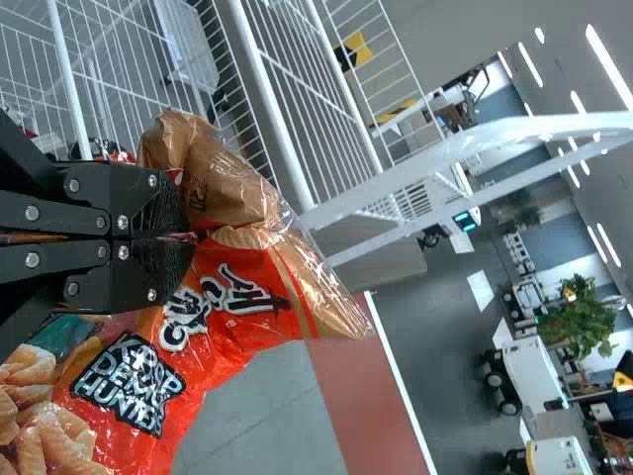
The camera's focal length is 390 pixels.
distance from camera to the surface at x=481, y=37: 190 cm
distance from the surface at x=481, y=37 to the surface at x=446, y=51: 18 cm
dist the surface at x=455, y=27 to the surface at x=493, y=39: 31 cm
